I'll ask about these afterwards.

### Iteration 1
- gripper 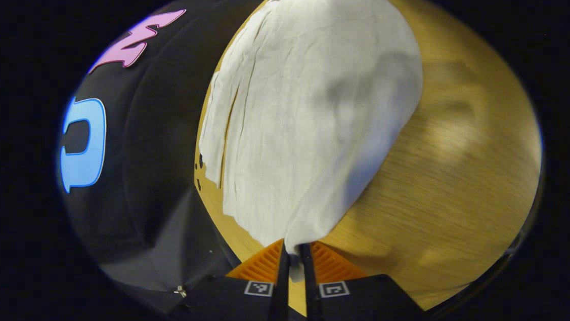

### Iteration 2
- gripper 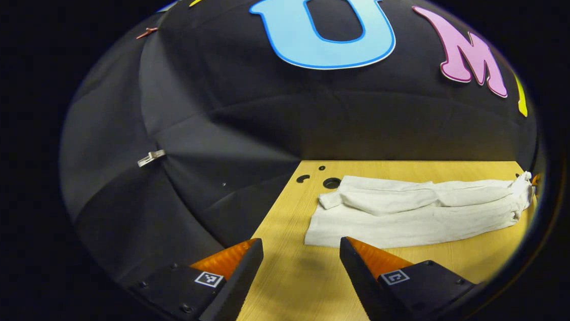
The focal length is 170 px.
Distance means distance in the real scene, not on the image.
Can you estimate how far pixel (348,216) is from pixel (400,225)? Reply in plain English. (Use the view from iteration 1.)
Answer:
Just about 36mm.
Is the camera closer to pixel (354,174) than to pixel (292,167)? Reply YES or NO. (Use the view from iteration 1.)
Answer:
YES
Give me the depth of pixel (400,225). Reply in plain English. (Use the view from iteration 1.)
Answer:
I'd say 67mm.
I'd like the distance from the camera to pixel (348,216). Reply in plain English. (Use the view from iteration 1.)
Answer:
It's roughly 95mm from the lens.
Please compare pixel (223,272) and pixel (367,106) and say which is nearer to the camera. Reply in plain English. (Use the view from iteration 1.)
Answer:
Pixel (367,106) sits closer.
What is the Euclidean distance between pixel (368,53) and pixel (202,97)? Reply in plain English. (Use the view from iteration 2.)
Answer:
475mm or so.
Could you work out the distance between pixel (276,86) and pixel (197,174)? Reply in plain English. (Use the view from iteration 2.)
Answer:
Around 409mm.
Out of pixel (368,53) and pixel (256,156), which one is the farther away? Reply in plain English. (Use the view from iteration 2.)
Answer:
That's pixel (256,156).
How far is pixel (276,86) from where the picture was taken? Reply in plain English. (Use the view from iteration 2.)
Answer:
Close to 364mm.
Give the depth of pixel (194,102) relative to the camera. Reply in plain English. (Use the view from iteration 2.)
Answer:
It's about 438mm away.
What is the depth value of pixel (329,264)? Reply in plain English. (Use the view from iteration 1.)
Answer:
Depth: 80mm.
